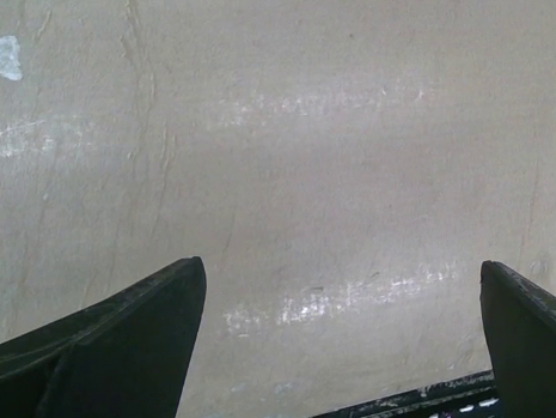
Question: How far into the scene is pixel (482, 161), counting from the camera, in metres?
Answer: 0.265 metres.

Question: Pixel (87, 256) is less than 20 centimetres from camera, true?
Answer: No.

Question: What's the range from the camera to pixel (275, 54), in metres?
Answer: 0.242 metres.

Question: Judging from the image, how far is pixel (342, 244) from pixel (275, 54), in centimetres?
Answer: 9.7 centimetres.

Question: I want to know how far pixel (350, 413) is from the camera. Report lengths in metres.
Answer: 0.265 metres.

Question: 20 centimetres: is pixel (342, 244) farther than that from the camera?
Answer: Yes.

